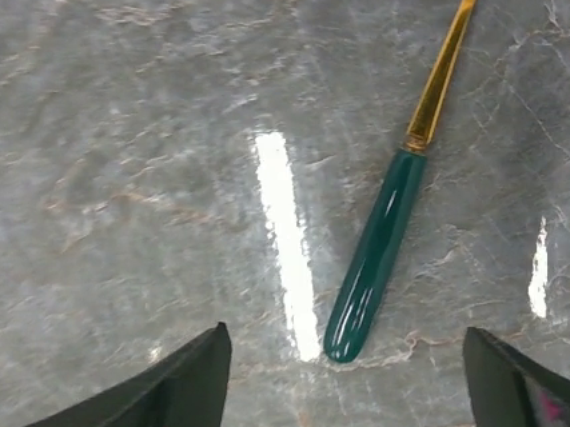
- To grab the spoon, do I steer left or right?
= right
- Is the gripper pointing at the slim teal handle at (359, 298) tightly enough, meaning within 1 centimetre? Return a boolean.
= False
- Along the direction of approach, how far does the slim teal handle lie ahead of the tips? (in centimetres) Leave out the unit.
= 3.4
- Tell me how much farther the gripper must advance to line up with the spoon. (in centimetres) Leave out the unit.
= 4.0
